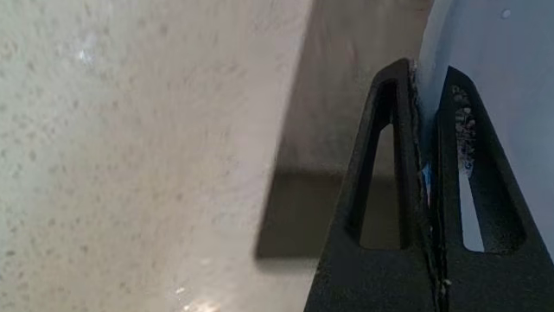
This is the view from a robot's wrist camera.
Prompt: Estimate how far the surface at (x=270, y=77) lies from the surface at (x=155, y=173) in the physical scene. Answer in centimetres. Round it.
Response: Looks like 9 centimetres.

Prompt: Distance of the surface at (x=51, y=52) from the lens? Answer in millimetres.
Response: Close to 305 millimetres.

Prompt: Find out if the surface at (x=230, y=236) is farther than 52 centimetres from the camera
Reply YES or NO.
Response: NO

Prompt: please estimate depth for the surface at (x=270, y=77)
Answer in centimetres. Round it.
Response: The camera is 36 centimetres from the surface at (x=270, y=77).

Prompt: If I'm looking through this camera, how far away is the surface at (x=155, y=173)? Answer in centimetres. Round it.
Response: It's roughly 35 centimetres from the lens.

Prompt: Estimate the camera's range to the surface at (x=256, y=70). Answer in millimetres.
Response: I'd estimate 356 millimetres.

